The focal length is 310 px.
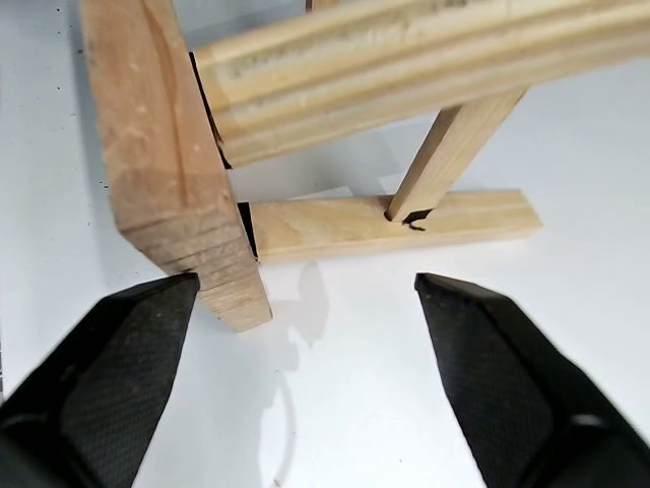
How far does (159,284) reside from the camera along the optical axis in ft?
0.28

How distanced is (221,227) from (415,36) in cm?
6.7

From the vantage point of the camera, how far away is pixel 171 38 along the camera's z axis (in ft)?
0.28

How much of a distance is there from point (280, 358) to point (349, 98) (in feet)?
0.47

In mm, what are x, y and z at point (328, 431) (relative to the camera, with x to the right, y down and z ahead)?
(6, 93, 169)

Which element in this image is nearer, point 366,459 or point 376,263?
point 366,459

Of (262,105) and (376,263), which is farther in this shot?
(376,263)

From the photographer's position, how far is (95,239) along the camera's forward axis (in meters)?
0.20

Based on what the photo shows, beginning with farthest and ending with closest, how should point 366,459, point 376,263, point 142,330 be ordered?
point 376,263, point 366,459, point 142,330

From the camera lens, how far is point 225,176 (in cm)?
8.0

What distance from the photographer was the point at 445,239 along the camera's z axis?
0.674ft

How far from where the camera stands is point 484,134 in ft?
0.43

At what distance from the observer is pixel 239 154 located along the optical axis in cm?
9.6

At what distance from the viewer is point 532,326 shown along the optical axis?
0.06m

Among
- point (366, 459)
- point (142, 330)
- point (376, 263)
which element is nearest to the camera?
point (142, 330)

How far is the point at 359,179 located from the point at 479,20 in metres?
0.15

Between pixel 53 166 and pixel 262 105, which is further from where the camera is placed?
pixel 53 166

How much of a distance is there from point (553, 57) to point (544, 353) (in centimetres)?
7.7

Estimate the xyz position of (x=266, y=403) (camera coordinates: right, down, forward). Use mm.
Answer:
(-29, 79, 173)

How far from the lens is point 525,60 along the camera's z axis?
0.08 meters

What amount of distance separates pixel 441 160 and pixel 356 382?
128mm

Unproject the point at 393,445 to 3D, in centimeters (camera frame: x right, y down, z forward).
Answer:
(4.1, 10.0, 16.8)

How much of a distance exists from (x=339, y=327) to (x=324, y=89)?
139mm
